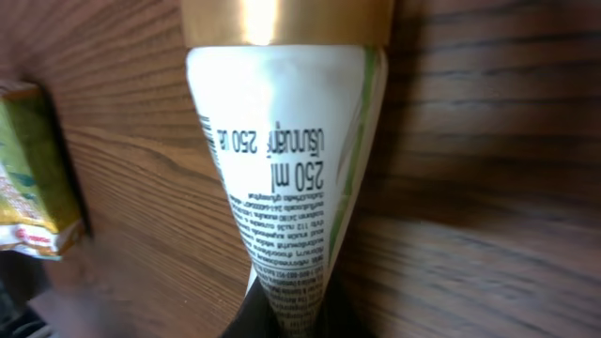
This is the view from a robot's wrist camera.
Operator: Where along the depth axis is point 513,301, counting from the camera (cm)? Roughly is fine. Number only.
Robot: 9
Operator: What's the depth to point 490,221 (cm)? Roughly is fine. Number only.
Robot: 9
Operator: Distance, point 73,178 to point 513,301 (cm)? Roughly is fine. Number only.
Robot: 30
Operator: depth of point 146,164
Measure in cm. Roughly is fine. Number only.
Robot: 18
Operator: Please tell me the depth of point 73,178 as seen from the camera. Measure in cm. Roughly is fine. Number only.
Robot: 25
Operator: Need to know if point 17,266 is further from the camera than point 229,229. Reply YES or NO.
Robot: YES
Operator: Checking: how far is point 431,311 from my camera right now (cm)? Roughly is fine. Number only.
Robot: 11
